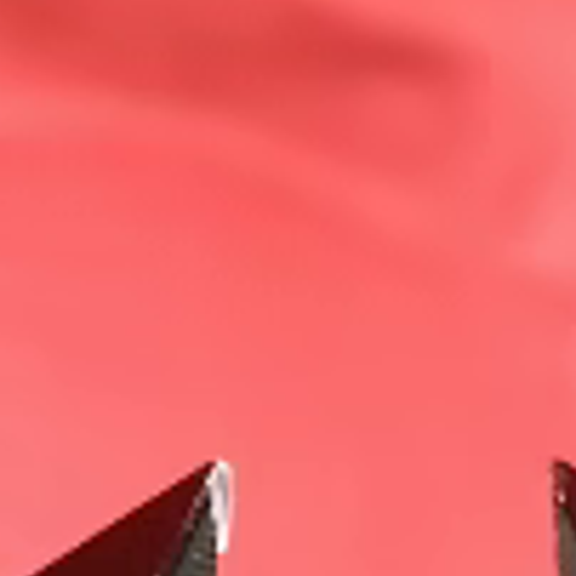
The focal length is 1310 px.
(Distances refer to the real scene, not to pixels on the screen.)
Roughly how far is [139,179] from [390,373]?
0.074 meters

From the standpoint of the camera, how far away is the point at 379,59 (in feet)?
0.907

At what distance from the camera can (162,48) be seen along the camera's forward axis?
0.291 meters

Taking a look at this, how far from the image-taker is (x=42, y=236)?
320 mm

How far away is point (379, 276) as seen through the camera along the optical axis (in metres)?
0.296

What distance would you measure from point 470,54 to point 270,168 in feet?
0.173

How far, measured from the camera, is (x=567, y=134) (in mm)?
270

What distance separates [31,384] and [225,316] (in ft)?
0.197

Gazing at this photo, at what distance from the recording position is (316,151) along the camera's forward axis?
289mm

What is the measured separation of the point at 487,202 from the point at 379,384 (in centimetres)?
5.3

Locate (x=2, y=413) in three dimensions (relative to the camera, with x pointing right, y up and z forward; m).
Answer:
(-0.075, -0.033, 0.345)

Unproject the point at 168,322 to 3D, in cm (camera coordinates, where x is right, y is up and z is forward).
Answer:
(-2.9, -0.8, 31.8)

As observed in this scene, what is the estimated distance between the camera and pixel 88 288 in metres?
0.322

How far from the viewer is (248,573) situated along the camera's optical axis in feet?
1.118

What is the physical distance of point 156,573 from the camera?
0.434 feet

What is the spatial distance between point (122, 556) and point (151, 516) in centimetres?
1.3

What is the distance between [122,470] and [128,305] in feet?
0.157

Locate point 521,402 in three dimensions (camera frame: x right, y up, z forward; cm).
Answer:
(5.3, -2.6, 29.7)
